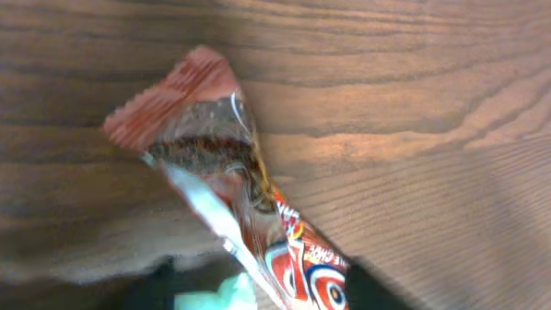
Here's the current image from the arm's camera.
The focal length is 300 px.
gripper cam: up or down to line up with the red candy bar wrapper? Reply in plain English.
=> Go up.
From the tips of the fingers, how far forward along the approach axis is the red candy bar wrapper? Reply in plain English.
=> Approximately 32 millimeters.
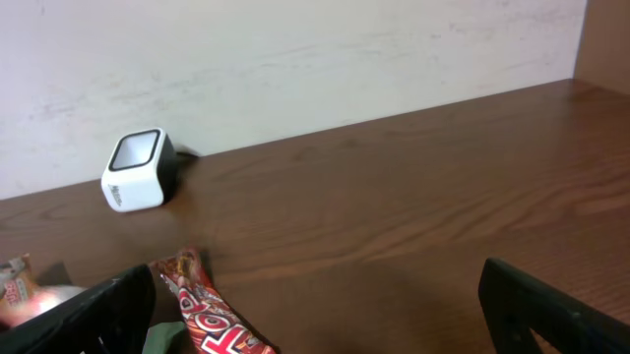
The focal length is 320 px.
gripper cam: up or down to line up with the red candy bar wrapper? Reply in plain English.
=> Go down.
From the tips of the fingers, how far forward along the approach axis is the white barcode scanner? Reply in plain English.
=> Approximately 339 millimeters.
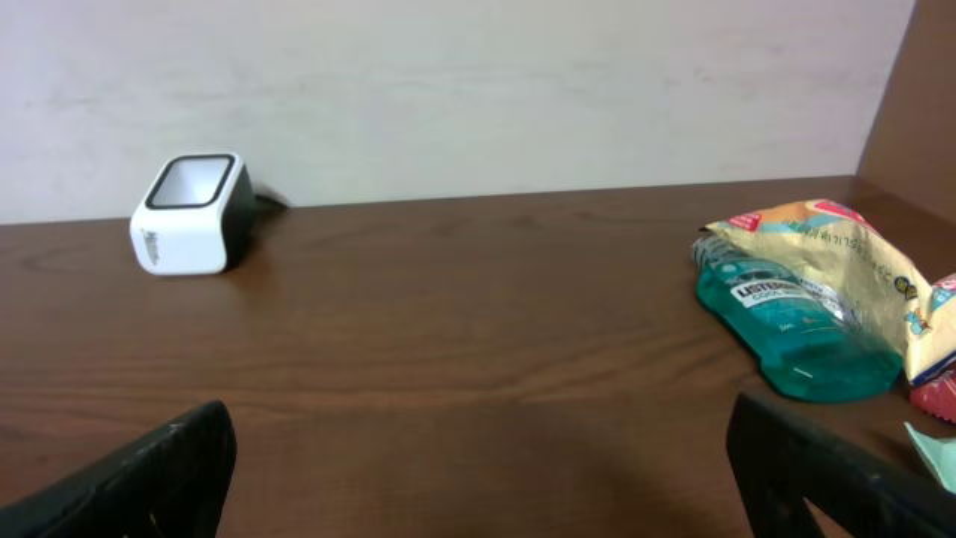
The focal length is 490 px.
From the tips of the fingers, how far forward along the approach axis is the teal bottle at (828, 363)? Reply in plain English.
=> Approximately 179 millimeters.
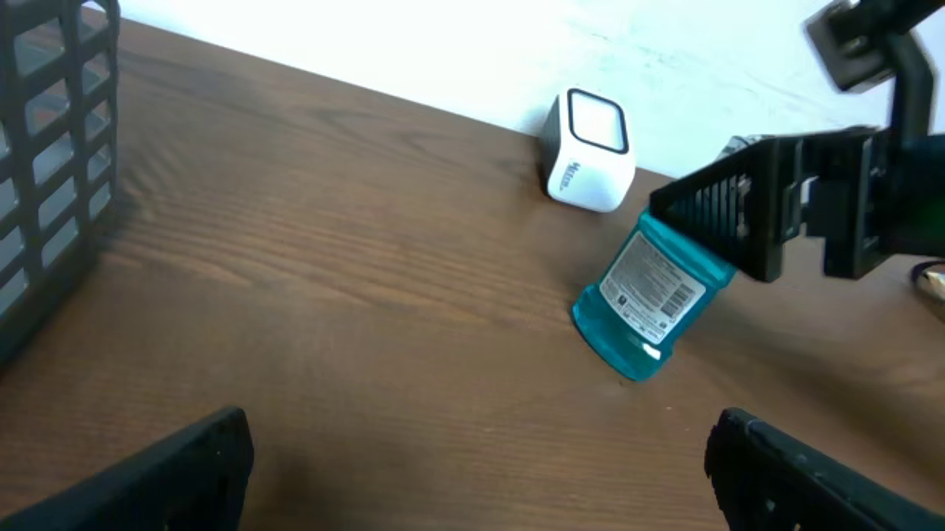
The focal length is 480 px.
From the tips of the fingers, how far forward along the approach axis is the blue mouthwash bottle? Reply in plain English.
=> Approximately 212 millimeters.
